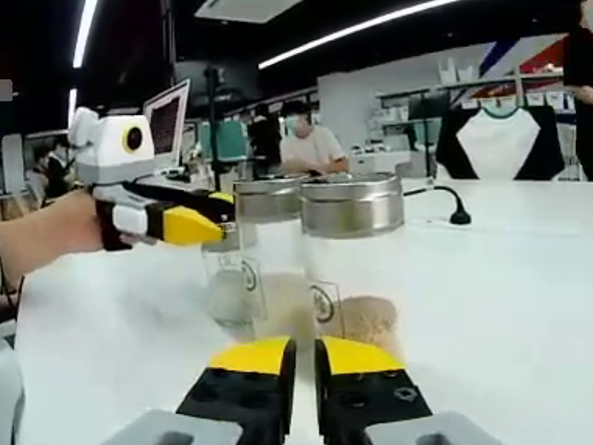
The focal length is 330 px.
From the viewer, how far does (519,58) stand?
3723 mm

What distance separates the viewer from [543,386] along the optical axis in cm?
13.3

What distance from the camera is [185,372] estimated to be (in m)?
0.20

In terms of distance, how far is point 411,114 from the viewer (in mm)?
3936

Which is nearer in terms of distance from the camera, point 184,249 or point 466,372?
point 466,372

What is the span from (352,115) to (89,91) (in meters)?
4.39

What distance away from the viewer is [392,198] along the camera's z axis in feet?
0.50

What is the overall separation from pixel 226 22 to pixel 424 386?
449.2 cm

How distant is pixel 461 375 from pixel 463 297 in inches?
4.34

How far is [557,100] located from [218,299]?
5167 millimetres

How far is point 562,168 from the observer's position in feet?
2.56

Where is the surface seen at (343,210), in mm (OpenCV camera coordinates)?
(22, -5, 152)

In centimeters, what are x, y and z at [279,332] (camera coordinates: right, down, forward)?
(-1.2, 7.4, 21.4)

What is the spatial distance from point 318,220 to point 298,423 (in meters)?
0.11

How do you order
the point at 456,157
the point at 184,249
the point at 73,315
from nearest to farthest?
the point at 73,315 < the point at 184,249 < the point at 456,157

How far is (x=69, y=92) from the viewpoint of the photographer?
4.09 metres

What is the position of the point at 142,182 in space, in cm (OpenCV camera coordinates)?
(-15.4, -3.7, 30.0)

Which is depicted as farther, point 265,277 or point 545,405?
point 265,277

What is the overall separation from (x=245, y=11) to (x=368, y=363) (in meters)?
3.95

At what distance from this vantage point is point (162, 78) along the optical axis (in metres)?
0.96

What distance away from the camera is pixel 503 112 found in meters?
0.97

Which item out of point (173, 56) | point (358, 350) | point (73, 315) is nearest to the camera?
point (358, 350)

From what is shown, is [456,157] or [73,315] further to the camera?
[456,157]
